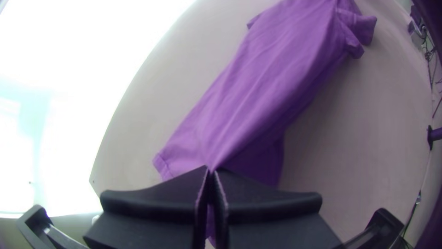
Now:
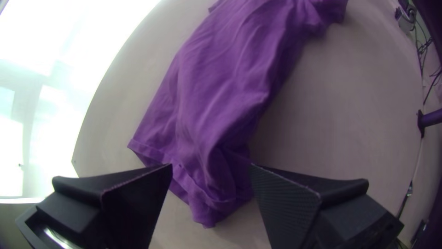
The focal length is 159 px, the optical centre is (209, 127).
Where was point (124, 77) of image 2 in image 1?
[152, 94]
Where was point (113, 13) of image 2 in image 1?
[130, 20]
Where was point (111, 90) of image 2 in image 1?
[136, 108]
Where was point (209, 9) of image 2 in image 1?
[248, 25]
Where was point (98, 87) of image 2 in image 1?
[119, 103]
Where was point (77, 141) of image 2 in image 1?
[96, 160]
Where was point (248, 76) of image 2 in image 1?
moved
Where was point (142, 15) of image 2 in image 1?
[165, 24]
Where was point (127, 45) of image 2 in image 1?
[152, 57]
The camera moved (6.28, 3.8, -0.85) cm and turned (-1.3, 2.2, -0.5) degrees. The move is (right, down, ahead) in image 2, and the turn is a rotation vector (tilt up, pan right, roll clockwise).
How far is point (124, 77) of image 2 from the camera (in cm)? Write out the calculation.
Match in image 1: (152, 94)
Lens distortion: too large to triangulate
Estimated depth: about 30.4 cm
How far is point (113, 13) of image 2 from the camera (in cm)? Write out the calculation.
Match in image 1: (130, 20)
Lens distortion: too large to triangulate
Estimated depth: about 31.6 cm
